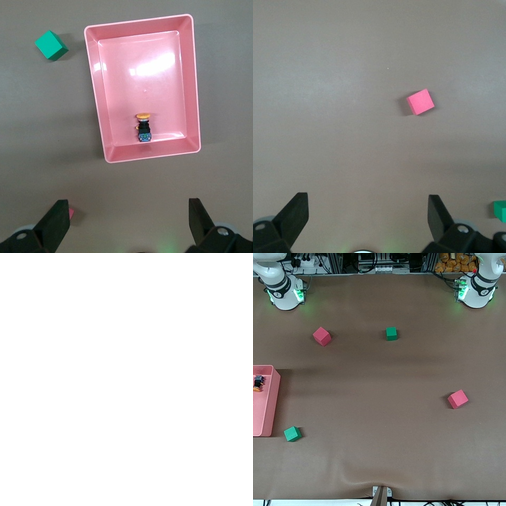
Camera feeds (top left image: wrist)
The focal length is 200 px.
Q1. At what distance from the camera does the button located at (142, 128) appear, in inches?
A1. 22.2

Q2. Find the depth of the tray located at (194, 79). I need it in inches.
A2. 19.0

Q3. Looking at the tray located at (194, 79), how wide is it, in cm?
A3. 24.5

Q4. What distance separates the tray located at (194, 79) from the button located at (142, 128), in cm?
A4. 18.8

